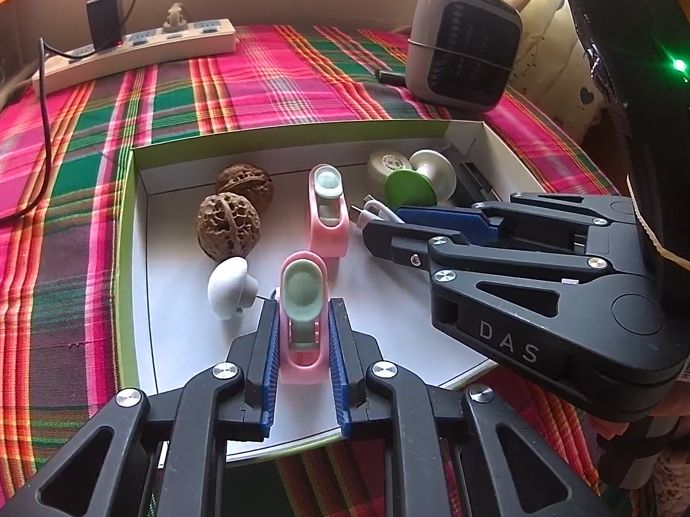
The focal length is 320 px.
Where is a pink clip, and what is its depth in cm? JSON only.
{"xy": [303, 358], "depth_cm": 10.4}
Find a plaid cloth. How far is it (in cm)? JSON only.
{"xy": [45, 288], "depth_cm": 12.6}
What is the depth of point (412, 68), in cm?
26.1
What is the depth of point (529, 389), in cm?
11.8
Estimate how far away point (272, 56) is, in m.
0.323
